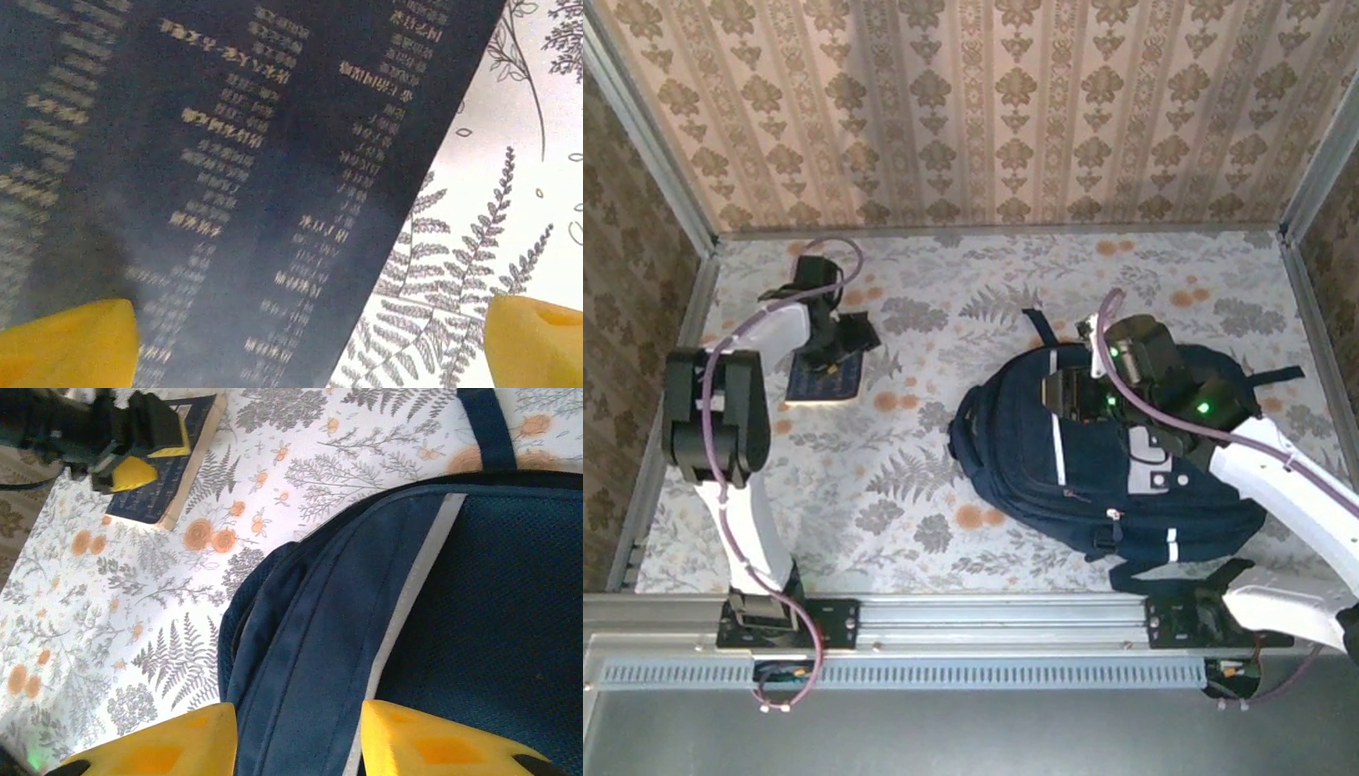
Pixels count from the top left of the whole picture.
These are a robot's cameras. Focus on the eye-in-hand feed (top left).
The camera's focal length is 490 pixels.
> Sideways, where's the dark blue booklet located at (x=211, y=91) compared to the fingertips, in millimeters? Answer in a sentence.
Seen from the wrist camera, the dark blue booklet located at (x=211, y=91) is offset from the fingertips by 20mm to the left.
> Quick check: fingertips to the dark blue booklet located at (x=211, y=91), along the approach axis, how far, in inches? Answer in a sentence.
Only counting the approach direction, the dark blue booklet located at (x=211, y=91) is forward of the fingertip plane by 0.9in.
